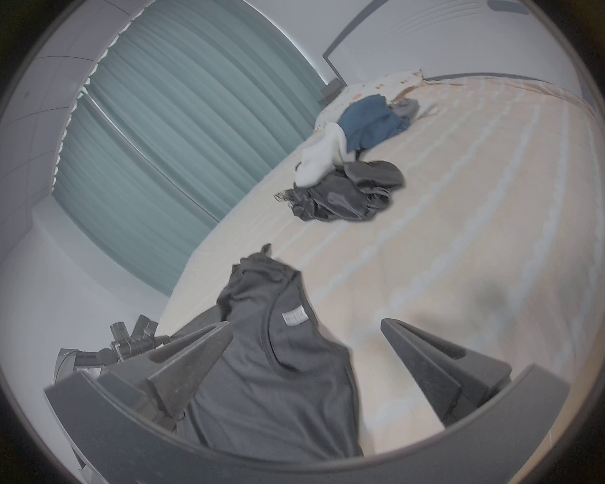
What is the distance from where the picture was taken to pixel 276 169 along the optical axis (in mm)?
1036

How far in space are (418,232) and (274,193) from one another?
0.594 meters

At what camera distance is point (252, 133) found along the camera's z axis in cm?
127.2

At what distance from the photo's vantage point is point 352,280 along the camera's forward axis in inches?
7.68

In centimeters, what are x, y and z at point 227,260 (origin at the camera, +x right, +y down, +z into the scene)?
(-26.5, 6.4, 54.9)

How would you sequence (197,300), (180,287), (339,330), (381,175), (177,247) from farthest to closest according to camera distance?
(177,247) > (180,287) > (197,300) > (381,175) > (339,330)

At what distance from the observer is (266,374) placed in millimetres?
173

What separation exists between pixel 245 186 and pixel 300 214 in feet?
4.513

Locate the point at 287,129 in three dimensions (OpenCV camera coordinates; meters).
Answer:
(-0.137, -1.042, 1.320)

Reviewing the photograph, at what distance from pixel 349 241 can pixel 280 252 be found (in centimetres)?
16.2

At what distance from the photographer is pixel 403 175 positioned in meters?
0.241

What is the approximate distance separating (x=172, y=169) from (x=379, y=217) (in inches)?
71.98

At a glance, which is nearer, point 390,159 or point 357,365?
point 357,365

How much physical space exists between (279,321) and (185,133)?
1.742 meters

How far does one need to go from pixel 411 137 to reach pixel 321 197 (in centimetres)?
26.4

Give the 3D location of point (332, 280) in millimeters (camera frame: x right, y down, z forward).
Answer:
(41, 52, 216)

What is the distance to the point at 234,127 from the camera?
1205mm

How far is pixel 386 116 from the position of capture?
1.052 feet

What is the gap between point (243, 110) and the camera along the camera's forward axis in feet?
3.743

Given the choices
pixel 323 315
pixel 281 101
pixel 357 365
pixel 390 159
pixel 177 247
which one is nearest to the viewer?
pixel 357 365

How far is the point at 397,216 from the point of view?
0.206 m

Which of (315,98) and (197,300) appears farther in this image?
(315,98)

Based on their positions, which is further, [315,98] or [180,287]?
[315,98]
